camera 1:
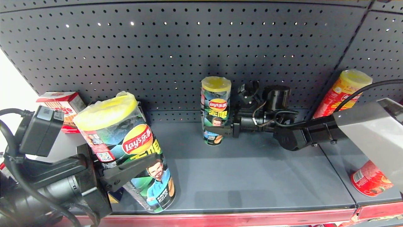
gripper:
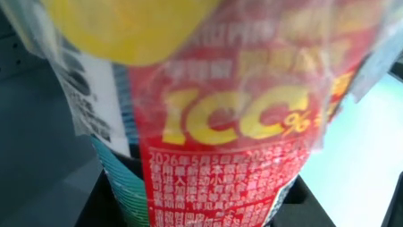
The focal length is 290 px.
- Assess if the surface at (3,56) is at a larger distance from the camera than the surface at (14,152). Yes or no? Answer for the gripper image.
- Yes
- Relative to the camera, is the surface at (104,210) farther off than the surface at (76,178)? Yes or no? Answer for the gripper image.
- No
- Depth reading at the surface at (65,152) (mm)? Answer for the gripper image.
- 280 mm
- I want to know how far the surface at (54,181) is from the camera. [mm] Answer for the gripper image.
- 255 mm
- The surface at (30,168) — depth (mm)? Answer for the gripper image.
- 255 mm
